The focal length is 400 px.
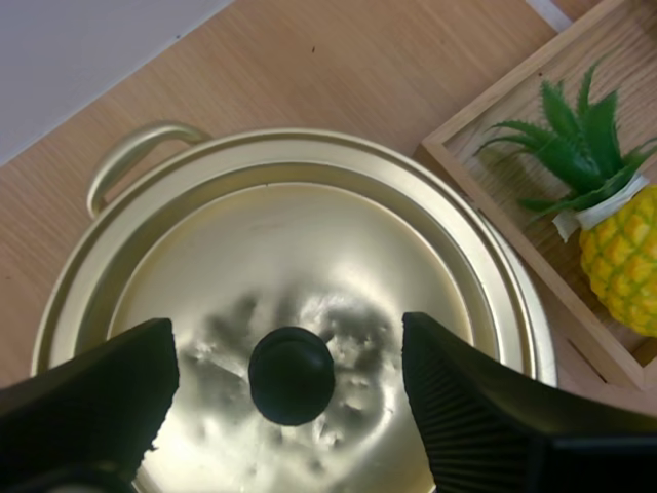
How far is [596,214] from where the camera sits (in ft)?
0.573

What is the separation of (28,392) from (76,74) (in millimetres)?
225

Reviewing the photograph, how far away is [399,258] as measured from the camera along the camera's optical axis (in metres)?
0.146

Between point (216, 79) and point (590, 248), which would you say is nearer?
point (590, 248)

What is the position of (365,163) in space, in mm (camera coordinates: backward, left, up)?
(-146, -11, 30)

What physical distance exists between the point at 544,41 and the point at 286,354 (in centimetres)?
24.4

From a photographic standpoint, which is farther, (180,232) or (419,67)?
(419,67)

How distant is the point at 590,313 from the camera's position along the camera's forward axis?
0.627 ft

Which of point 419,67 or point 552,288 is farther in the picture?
point 419,67

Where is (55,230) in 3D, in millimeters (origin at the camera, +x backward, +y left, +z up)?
(-220, 156, 8)

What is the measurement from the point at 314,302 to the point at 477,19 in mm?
212

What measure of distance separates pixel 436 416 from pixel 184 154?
0.114 metres

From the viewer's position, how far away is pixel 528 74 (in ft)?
0.695

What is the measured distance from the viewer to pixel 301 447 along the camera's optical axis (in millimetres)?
133

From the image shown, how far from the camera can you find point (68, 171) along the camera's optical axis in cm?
22.5

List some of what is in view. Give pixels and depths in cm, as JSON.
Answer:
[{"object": "golden lid", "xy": [309, 247], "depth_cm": 14.3}, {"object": "black knob", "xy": [292, 377], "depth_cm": 12.1}]

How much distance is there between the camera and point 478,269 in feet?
0.478

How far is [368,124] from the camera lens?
23.2cm
